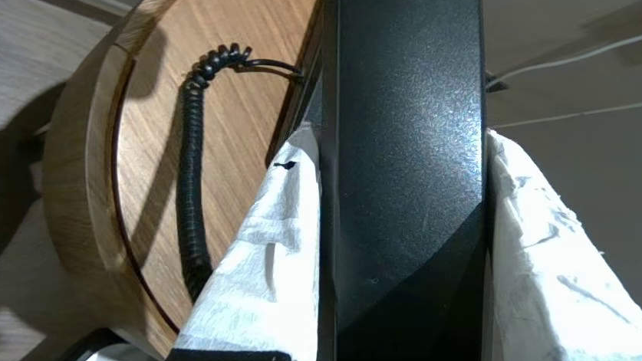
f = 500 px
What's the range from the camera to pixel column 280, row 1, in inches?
Around 17.3 in.
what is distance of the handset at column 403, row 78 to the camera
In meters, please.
0.095 m or so.
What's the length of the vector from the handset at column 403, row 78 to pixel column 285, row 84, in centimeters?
It's about 34.9 cm.
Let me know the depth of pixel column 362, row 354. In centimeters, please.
It's about 9.0 cm away.
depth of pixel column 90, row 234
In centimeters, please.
Its depth is about 32.6 cm.
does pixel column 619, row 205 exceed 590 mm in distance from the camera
yes
